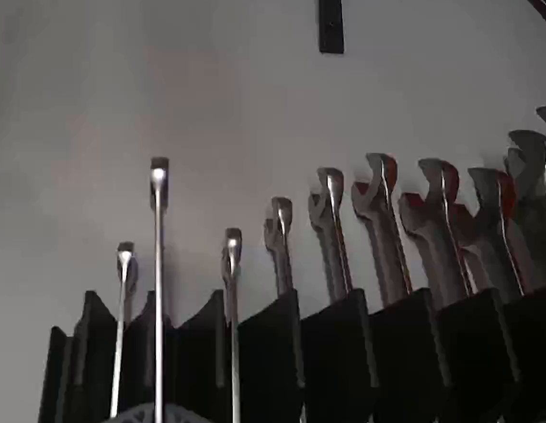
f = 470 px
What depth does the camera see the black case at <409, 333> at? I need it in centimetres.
Approx. 12.8 cm
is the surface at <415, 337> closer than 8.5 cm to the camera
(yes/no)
No
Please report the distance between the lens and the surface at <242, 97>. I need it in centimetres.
Approx. 23.2 cm
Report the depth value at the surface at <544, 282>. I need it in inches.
Approx. 6.6 in
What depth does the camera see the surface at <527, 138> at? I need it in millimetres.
Approx. 190 mm
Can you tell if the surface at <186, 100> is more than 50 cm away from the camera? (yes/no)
No
